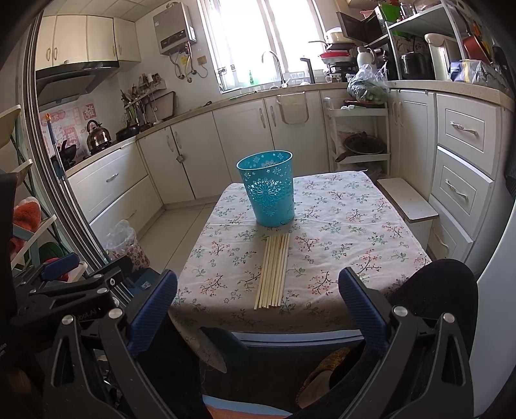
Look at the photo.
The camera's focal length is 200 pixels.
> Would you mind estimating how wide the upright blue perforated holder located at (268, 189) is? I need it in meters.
0.111 meters
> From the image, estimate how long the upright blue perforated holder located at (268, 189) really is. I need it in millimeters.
197 millimeters
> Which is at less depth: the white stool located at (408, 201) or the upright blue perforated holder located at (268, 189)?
the upright blue perforated holder
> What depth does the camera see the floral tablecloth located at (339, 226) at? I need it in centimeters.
43.2 centimeters
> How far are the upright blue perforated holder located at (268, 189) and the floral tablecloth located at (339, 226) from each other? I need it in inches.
7.3 inches
